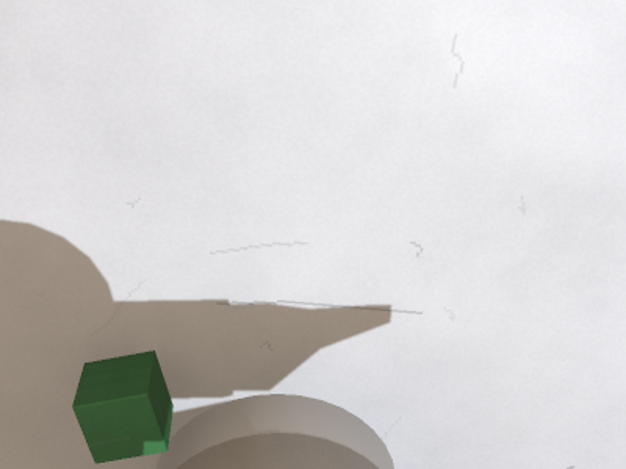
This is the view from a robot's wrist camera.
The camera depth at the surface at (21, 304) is 204 millimeters.
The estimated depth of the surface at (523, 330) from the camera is 216 millimeters.
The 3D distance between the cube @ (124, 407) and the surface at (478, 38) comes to 111 millimeters.
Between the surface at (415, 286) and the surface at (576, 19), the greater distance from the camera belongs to the surface at (415, 286).
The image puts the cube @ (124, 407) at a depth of 198 millimeters.
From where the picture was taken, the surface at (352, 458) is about 208 millimeters away.
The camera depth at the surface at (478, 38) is 181 millimeters.
